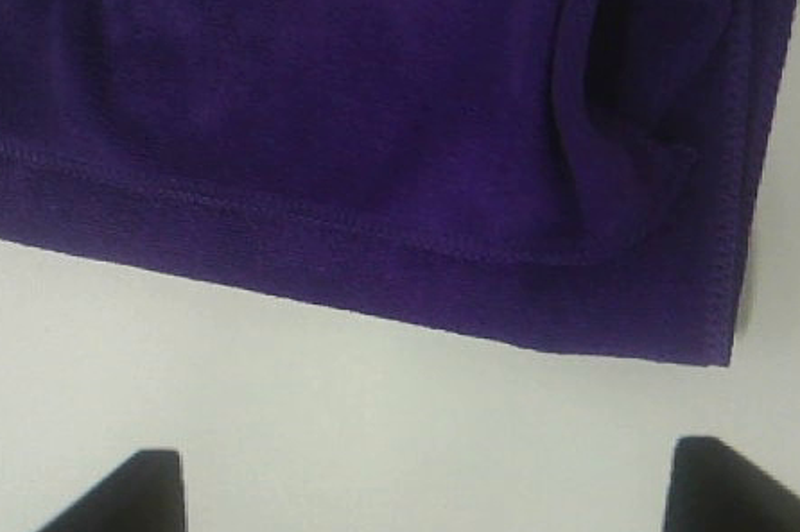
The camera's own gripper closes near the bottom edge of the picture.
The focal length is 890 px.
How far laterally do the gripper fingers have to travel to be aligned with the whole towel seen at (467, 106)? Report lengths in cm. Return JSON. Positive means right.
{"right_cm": 1.4}
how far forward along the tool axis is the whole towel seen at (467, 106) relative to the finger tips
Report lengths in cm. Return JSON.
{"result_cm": 11.3}
